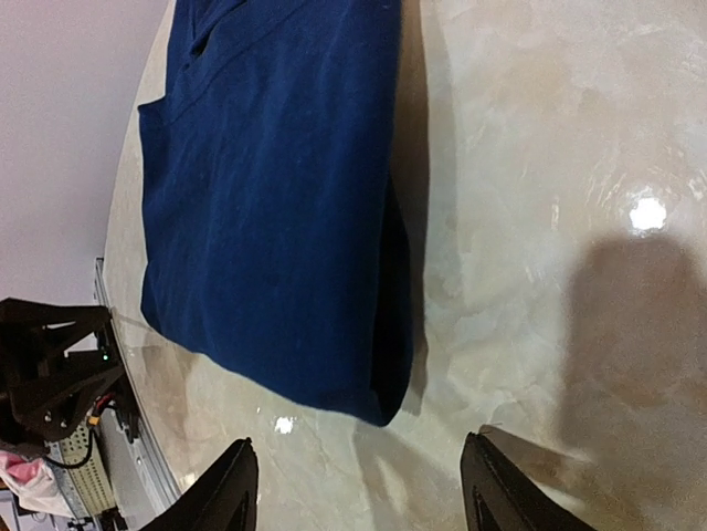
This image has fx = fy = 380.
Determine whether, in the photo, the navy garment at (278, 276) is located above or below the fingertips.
above

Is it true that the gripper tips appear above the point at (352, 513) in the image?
yes

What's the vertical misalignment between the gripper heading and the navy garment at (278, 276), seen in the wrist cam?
up: 3 cm

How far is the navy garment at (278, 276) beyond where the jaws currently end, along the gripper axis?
about 5 cm

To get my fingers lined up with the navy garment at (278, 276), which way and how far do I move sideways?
left: 3 cm

